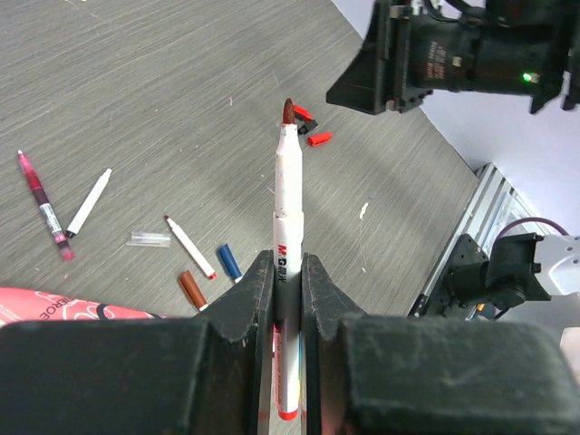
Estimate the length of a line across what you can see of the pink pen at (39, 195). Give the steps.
Real size ≈ 12.1 cm
Edges: (19, 150), (70, 260)
Apparent size = √((70 - 19)² + (260 - 150)²) = 121 px
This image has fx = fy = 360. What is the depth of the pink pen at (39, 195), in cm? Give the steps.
Depth = focal length × real size / apparent size = 360 × 12.1 / 121 = 36.0 cm
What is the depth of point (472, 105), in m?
0.68
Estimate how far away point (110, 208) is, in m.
0.37
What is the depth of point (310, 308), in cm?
8.8
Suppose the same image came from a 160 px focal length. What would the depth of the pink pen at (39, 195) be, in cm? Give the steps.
Depth = focal length × real size / apparent size = 160 × 12.1 / 121 = 16.0 cm
